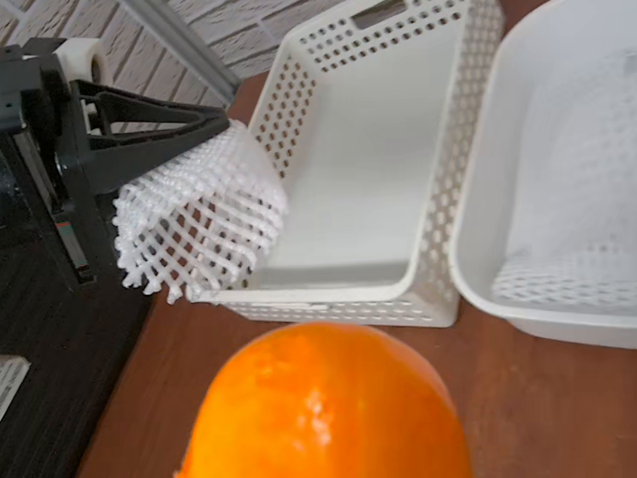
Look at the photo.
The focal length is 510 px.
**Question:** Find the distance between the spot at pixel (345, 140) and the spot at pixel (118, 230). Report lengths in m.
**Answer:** I'd say 0.361 m.

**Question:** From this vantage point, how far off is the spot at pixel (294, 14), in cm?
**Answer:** About 71.5 cm from the camera.

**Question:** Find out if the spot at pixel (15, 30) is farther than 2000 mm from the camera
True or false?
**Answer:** false

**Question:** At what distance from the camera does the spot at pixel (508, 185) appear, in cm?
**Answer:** Roughly 37.5 cm from the viewpoint.

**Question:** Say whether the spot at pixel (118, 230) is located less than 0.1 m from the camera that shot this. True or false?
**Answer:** false

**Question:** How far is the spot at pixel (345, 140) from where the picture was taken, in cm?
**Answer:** It's 56.9 cm away.

